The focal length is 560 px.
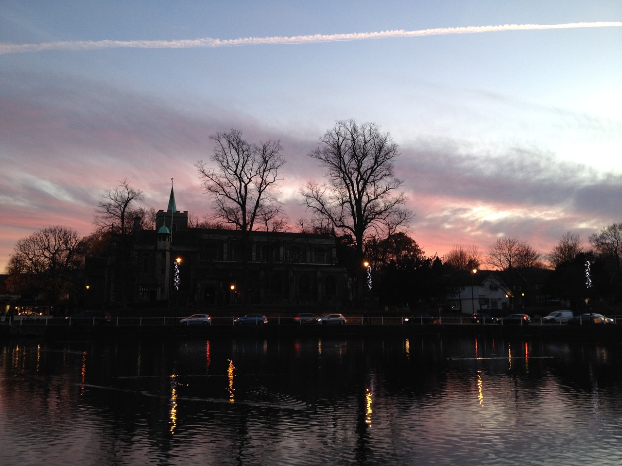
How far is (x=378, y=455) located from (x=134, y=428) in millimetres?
6288

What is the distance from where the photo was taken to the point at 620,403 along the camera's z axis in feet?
56.9

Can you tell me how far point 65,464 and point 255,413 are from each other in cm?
602

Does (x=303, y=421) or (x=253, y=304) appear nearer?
(x=303, y=421)

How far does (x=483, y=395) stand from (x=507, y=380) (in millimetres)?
4310

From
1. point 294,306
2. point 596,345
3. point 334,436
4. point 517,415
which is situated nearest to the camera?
point 334,436

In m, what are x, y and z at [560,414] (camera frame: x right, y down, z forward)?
(7.05, 5.14, 15.70)

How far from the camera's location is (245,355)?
34.2 metres

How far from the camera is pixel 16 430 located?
13.5 m

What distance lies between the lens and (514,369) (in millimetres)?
26969

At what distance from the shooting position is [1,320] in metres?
58.5

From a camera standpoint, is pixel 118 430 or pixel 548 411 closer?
pixel 118 430

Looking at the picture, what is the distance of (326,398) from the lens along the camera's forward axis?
18.3 m

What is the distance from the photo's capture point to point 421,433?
1339cm

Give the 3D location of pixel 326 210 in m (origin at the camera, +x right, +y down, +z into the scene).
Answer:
(1.82, -2.64, 66.25)

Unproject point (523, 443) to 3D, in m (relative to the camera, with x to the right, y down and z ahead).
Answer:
(4.75, 4.72, 12.43)

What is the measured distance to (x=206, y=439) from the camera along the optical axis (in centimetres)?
1288

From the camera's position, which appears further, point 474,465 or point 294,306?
point 294,306

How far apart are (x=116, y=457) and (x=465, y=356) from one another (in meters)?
26.7

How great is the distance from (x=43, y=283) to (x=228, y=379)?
65790mm

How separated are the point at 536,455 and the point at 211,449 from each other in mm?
6849

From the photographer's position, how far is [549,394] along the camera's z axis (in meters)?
19.1

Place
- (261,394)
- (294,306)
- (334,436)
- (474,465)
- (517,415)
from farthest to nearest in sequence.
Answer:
(294,306) > (261,394) > (517,415) > (334,436) > (474,465)
